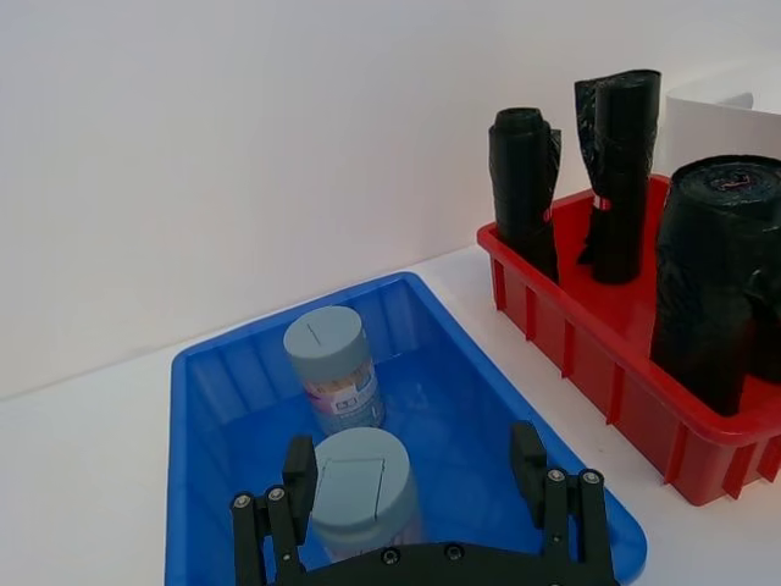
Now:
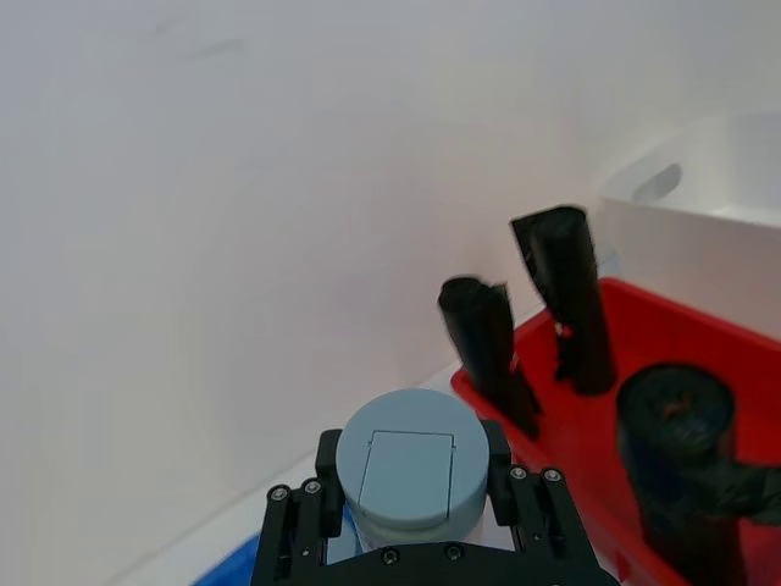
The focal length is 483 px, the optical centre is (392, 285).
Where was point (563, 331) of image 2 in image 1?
[600, 204]
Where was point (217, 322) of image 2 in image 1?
[259, 122]
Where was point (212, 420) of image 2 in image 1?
[232, 227]
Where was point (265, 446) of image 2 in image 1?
[276, 271]
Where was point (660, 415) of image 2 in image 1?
[719, 188]
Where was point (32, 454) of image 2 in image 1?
[55, 205]
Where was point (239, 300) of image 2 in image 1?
[285, 105]
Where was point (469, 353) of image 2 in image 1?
[508, 186]
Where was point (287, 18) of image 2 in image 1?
out of view
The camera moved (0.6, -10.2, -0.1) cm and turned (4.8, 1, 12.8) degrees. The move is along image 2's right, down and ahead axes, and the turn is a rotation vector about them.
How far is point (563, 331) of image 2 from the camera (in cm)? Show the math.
In image 1: (600, 204)
Lens distortion: small
Without the rotation = (600, 204) rotated by (-4.8, -1, -12.8) degrees = (569, 203)
Disparity in y = 203 - 331 = -128 px
Pixels from centre = 203 - 285 = -82 px
Depth = (focal length · move down - pixels from centre · move ahead) / disparity = (483 · (-10.2) - (-82) · (-0.1)) / (-128) = (-4926.6 - 8.2) / (-128) = -4934.8 / (-128) = 38.6 cm
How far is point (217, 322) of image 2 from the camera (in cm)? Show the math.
In image 1: (259, 122)
Lens distortion: small
Without the rotation = (259, 122) rotated by (-4.8, -1, -12.8) degrees = (225, 198)
Disparity in y = 198 - 322 = -124 px
Pixels from centre = 198 - 285 = -87 px
Depth = (focal length · move down - pixels from centre · move ahead) / disparity = (483 · (-10.2) - (-87) · (-0.1)) / (-124) = (-4926.6 - 8.7) / (-124) = -4935.3 / (-124) = 39.8 cm
